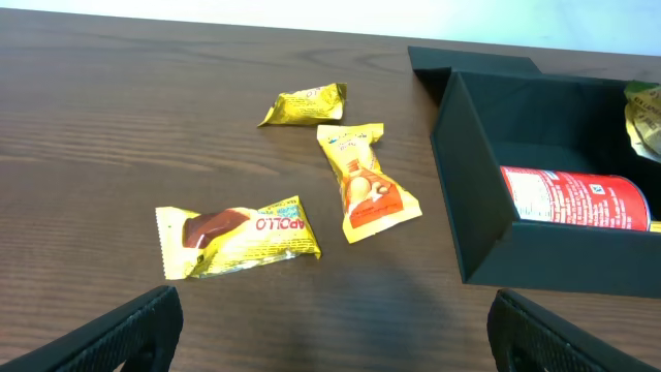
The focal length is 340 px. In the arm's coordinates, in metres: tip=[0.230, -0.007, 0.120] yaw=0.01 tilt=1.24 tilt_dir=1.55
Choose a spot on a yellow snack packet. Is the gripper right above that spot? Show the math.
Yellow snack packet: at (379, 205)
Going straight down, the gripper lands: below the picture
Offset right in the picture ≈ 0.046 m
Offset up in the picture ≈ 0.141 m
Picture right, in the arm's axes = (cos(yaw), sin(yaw)) = (cos(0.01), sin(0.01)) = (1.000, 0.010)
Picture up, in the arm's axes = (-sin(yaw), cos(yaw)) = (-0.010, 1.000)
Move = offset right * picture right + offset up * picture up = 0.046 * (1.000, 0.010) + 0.141 * (-0.010, 1.000) = (0.045, 0.141) m
Target = tip + move = (0.230, -0.007) + (0.045, 0.141) = (0.275, 0.134) m
Distance to move = sqrt(0.045^2 + 0.141^2) = 0.148 m
Lined up (within 0.02 m)? 0.148 >= 0.02, so no
